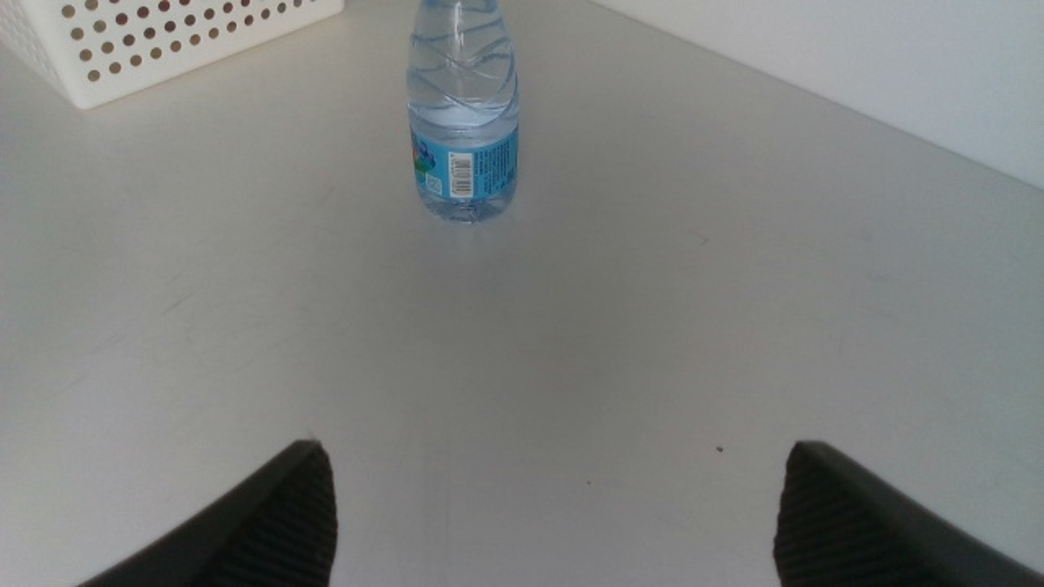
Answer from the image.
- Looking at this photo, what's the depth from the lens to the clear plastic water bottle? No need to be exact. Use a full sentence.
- Relative to the camera, the clear plastic water bottle sits at a depth of 40 cm.
